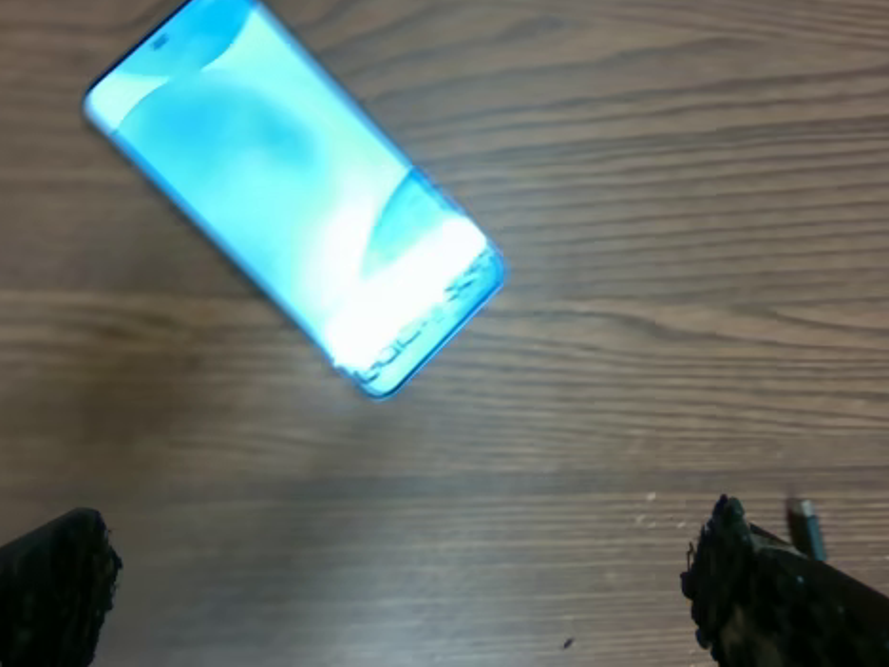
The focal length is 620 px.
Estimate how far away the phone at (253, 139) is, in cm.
22.6
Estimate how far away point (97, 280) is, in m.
0.227
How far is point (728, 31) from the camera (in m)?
0.269
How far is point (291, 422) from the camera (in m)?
0.240
